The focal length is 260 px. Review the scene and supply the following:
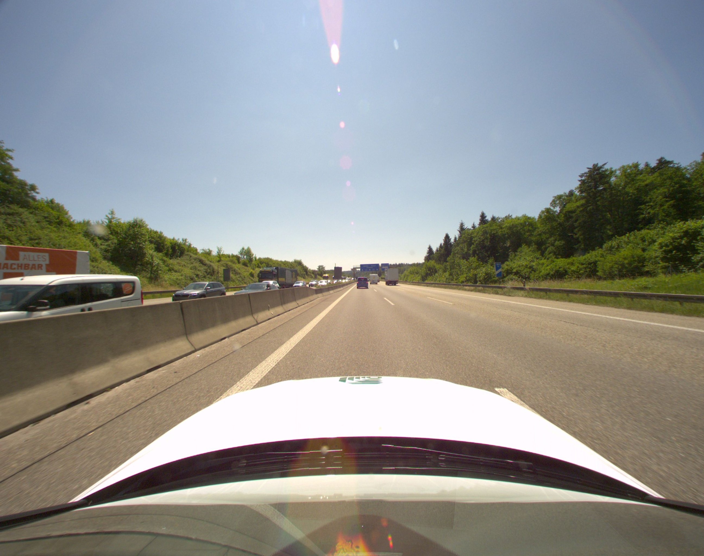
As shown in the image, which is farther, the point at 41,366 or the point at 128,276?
the point at 128,276

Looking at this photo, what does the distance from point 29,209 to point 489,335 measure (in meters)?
42.0

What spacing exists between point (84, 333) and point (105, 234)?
4076 cm

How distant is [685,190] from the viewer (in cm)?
5544

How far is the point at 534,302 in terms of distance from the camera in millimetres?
15964

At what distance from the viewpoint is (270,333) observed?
771cm

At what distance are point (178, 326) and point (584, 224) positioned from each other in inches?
2982

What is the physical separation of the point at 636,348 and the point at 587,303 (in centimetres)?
1109

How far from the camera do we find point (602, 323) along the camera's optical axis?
336 inches

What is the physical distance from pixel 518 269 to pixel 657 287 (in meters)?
27.7

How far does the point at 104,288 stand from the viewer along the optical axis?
28.4 feet

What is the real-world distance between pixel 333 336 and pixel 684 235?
31383 mm

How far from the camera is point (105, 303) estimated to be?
7.18 m

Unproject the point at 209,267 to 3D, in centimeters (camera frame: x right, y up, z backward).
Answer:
(-2545, 158, -4533)

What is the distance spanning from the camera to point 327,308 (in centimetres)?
1422

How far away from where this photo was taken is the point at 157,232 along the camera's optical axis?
40.6 m

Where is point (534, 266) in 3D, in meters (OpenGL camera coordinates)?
(27.76, 1.57, -41.06)

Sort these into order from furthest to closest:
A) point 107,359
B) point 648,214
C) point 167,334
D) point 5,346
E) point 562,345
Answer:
point 648,214, point 562,345, point 167,334, point 107,359, point 5,346

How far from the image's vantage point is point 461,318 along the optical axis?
10.2m

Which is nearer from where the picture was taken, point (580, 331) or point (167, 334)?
point (167, 334)

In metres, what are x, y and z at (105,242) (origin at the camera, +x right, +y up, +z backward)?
(-30.78, 4.12, -32.24)

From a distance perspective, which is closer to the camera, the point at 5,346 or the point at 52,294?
the point at 5,346

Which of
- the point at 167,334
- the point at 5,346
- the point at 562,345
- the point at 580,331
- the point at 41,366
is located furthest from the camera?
the point at 580,331
